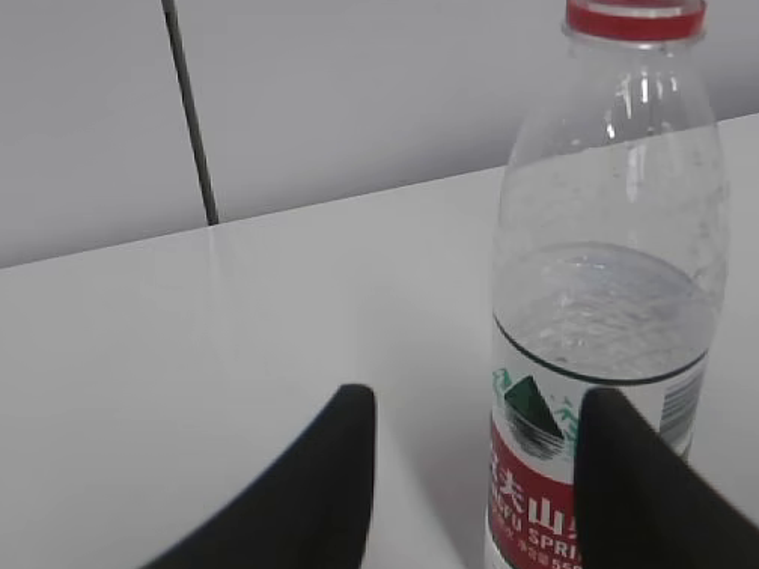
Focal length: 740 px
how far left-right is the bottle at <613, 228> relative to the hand right: 0.032 m
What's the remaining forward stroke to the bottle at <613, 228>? 0.064 m
